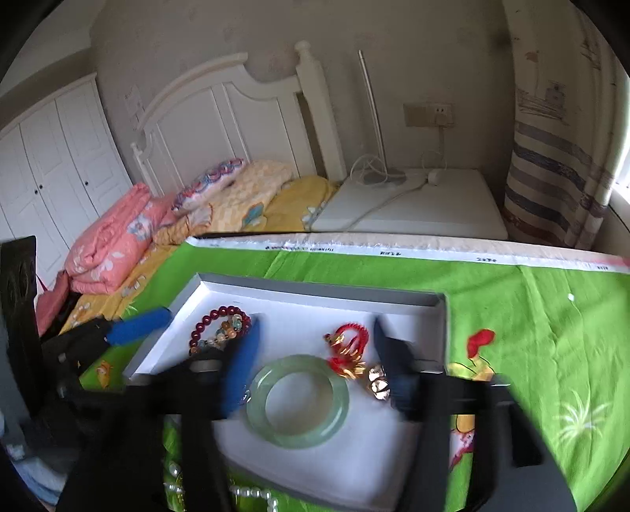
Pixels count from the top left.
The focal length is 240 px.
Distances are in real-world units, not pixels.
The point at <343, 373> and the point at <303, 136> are 92.1 centimeters apart.
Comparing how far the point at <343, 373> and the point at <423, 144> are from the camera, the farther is the point at <423, 144>.
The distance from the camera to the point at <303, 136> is 87.9 centimeters.
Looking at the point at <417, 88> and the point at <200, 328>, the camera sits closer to the point at <200, 328>.
